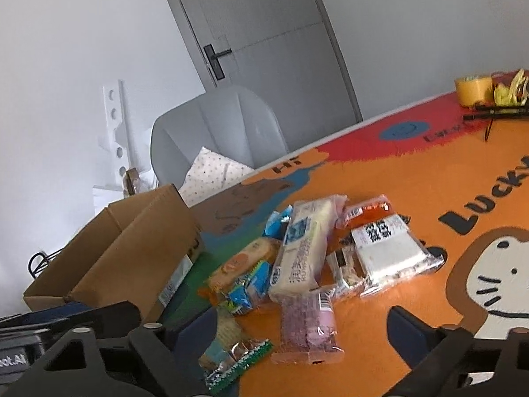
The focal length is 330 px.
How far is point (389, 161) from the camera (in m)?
0.468
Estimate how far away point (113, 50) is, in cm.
152.3
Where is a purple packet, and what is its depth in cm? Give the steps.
Location: (308, 327)
Endpoints: (280, 337), (335, 323)
Size in pixels = √((335 - 280)² + (337 - 323)²) = 57 px
True size ≈ 4.2 cm
Distance from the camera = focal length · true size / size in pixels = 330 · 4.2 / 57 = 24.3 cm
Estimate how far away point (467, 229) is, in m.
0.288
